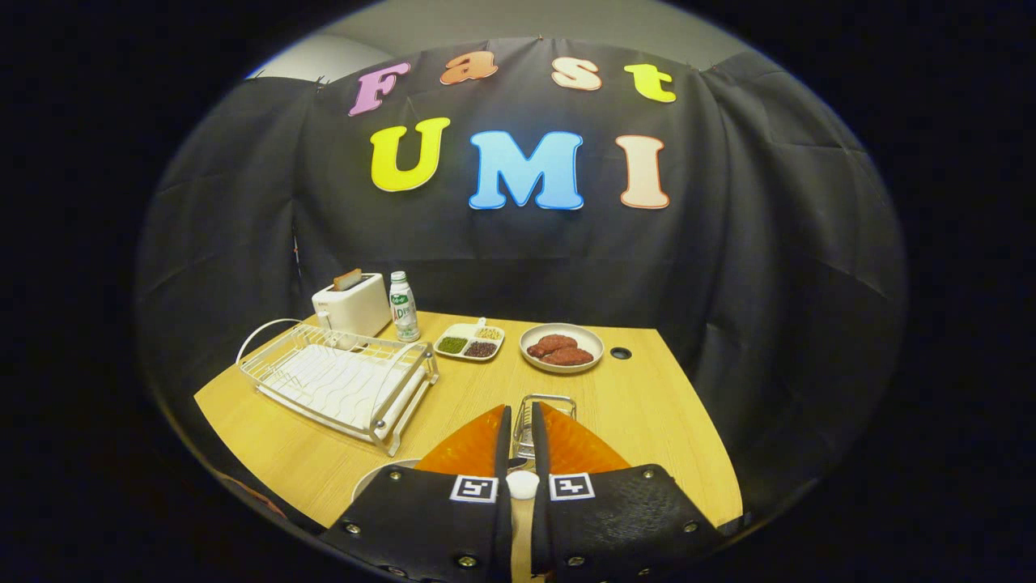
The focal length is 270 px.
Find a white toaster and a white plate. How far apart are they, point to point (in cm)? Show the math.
White toaster: at (354, 312), depth ≈ 55.0 cm
White plate: at (588, 341), depth ≈ 65.6 cm
Offset in the image plane ≈ 58.1 cm
Depth offset = 65.6 − 55.0 = 10.6 cm
Straight-line distance = √(offset in the image plane² + depth offset²) = √(58.1² + 10.6²) = 59.1 cm
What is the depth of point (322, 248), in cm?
80.3
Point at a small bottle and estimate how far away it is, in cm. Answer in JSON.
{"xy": [401, 294], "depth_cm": 59.2}
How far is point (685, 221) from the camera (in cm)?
72.2
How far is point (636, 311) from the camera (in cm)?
85.6
